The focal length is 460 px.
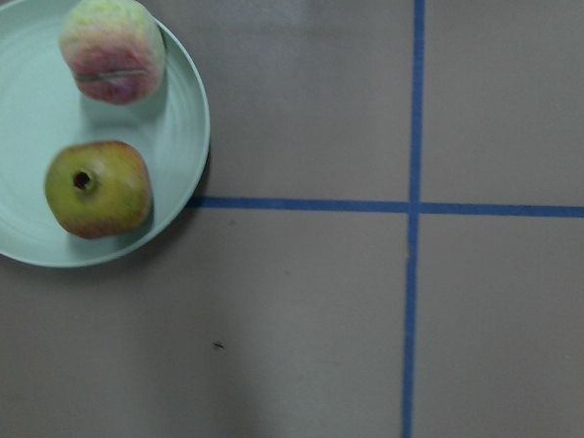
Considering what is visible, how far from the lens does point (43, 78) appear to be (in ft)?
1.268

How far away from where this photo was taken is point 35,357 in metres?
0.389

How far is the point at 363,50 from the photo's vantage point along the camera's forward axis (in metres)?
0.407

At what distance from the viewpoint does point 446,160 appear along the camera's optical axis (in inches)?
16.08

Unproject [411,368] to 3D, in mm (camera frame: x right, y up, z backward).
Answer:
(105, -132, -403)

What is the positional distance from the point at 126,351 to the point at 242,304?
10.7 cm

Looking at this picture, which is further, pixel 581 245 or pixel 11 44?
pixel 581 245

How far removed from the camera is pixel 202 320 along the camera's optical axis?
39.6 centimetres

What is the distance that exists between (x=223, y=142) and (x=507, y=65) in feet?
0.878

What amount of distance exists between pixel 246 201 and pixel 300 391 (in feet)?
0.564

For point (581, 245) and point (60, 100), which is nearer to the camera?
point (60, 100)

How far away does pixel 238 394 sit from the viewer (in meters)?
0.396

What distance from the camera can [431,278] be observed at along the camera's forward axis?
405 millimetres

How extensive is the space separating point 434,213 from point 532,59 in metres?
0.169

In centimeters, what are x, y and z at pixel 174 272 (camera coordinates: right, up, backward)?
(-10.2, -4.6, -39.6)

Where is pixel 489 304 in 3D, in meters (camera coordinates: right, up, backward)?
(0.176, -0.076, -0.407)

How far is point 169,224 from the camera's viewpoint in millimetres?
396

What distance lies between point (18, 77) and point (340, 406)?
15.60 inches

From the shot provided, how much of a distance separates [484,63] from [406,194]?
0.140 m

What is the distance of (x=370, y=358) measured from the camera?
401 mm
